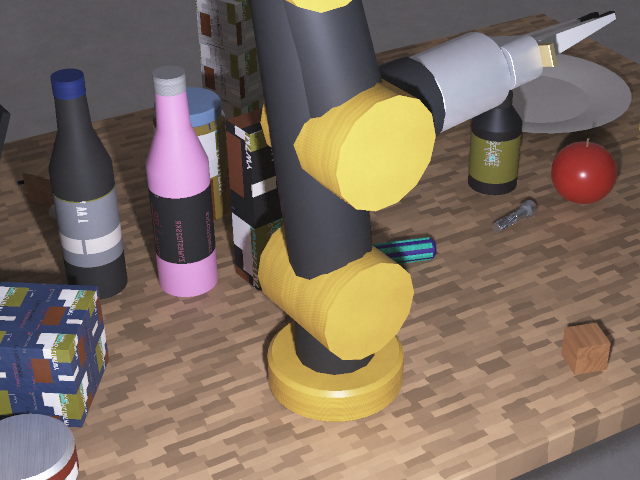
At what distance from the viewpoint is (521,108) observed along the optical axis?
4.807ft

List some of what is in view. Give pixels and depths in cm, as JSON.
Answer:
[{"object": "bottle", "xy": [495, 149], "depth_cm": 126.1}, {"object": "block", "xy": [585, 348], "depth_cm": 101.5}]

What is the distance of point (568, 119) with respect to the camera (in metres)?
1.437

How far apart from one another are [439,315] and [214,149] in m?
0.300

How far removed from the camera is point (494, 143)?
1258 millimetres

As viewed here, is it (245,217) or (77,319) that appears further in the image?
(245,217)

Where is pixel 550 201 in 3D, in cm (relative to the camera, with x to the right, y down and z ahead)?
(25.9, -4.3, 128.1)

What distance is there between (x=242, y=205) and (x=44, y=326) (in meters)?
0.239

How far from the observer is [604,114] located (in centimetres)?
142.8

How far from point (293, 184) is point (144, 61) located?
2604 mm

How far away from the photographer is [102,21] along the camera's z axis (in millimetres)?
3647

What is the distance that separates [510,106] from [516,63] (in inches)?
13.43

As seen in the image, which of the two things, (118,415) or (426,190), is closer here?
(118,415)

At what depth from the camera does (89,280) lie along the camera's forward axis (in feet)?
3.684

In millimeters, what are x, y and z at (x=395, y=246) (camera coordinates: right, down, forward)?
(77, 7, 1170)

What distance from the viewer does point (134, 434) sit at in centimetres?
97.3

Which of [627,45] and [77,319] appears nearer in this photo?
[77,319]

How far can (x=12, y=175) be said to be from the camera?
1349mm
